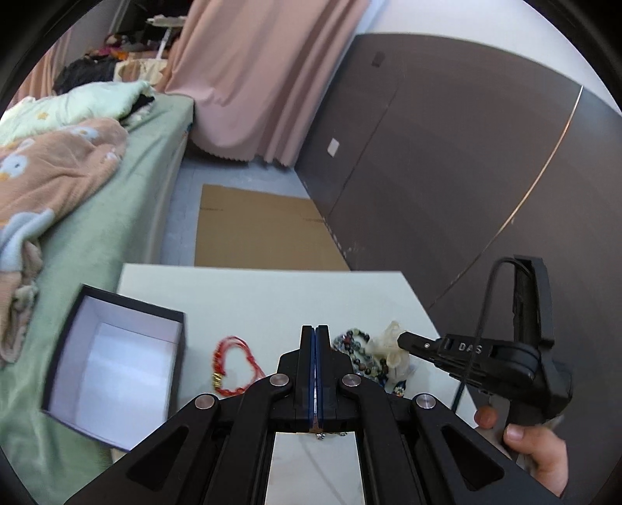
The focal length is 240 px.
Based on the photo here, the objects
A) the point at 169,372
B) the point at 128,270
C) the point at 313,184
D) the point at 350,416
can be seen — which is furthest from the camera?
the point at 313,184

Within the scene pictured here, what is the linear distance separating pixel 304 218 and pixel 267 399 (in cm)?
126.2

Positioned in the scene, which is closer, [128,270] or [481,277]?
[128,270]

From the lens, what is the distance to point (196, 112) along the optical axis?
39.42 inches

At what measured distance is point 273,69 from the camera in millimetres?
997

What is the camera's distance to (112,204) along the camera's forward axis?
0.276m

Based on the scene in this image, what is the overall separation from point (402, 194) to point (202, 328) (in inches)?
33.42

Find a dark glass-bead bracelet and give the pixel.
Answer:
[359, 352]

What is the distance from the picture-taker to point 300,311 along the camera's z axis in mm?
286

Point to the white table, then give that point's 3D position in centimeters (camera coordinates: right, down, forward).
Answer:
[272, 295], at (-4.9, 3.1, 28.6)

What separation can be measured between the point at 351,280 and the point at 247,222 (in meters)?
0.843

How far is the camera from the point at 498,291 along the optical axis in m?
0.522

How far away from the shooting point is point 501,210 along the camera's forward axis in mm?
508

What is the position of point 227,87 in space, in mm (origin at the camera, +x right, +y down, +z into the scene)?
(-497, -1061, 1029)

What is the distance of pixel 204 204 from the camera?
1.053 metres

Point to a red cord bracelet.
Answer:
(233, 363)

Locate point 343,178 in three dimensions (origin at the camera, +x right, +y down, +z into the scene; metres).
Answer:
(0.156, -0.475, 1.177)

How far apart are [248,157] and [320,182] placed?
509 millimetres

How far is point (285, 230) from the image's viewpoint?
114.5cm

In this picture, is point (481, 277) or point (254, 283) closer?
point (254, 283)
